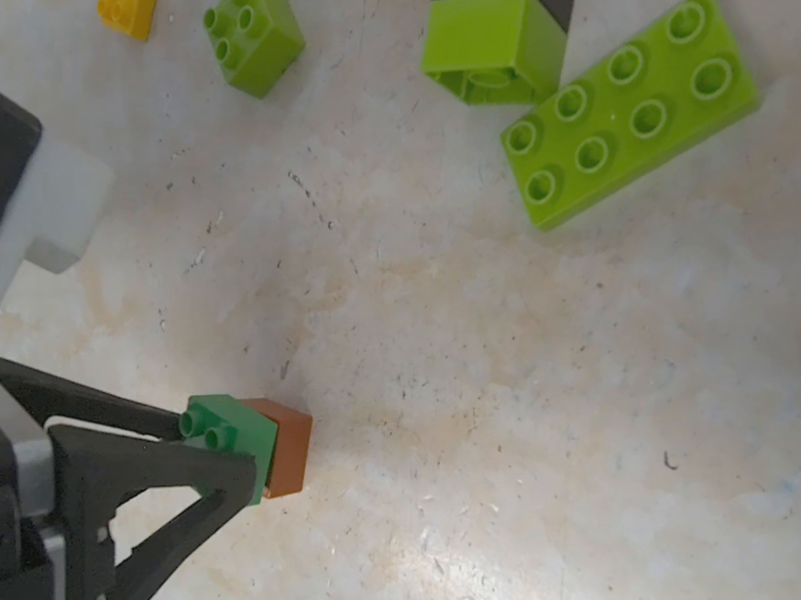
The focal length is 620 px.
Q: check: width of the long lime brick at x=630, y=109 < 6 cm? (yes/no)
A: yes
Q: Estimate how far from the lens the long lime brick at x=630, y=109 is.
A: The depth is 16.9 cm.
